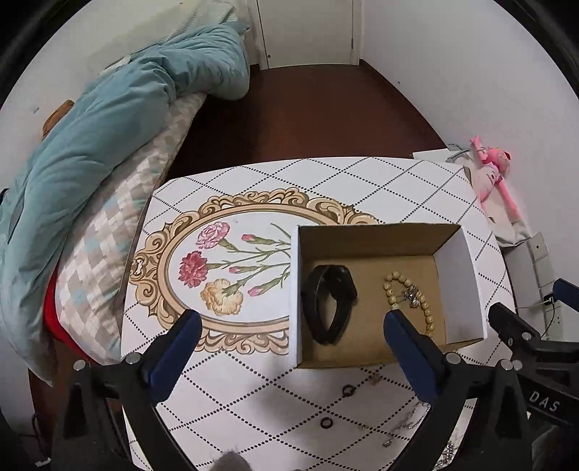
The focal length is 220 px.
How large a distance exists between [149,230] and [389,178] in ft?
1.22

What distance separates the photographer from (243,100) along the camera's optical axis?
1.26 m

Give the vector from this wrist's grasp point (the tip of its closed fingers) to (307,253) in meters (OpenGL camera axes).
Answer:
(0.017, 0.027, -0.104)

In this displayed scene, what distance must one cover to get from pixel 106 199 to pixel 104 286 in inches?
6.58

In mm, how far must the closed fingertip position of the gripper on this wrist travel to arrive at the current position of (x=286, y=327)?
104

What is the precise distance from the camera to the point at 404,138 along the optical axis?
98.1 centimetres

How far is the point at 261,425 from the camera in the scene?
17.4 centimetres

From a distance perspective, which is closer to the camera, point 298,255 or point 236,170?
point 298,255

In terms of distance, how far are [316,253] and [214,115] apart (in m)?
1.40

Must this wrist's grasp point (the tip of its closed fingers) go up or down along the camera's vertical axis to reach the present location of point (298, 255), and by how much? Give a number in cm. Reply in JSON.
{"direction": "up", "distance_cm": 2.7}

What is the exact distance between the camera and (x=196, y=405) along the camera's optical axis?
0.18 metres

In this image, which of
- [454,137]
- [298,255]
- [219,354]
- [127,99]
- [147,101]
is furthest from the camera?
[454,137]

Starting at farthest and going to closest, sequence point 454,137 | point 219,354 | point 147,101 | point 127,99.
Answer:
point 454,137 → point 147,101 → point 127,99 → point 219,354

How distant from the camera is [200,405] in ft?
0.60

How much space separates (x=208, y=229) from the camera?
0.28 metres

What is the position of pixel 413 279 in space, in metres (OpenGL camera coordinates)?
(0.141, -0.038, -0.227)

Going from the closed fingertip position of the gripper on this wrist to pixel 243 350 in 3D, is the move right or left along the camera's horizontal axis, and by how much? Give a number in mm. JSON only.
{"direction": "left", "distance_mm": 50}

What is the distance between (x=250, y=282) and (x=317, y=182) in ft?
0.53

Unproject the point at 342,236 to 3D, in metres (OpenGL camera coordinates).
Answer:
(0.048, 0.009, -0.204)

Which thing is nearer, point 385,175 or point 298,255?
point 298,255

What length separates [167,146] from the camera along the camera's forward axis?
41.7cm

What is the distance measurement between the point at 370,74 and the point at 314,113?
0.95m

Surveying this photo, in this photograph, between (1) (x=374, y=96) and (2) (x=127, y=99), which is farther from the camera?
(1) (x=374, y=96)

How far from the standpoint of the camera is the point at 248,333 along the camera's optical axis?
8.70 inches

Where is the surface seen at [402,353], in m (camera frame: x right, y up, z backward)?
(0.049, -0.047, -0.081)

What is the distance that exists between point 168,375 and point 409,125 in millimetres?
1439

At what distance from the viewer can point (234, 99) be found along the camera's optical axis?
907 mm
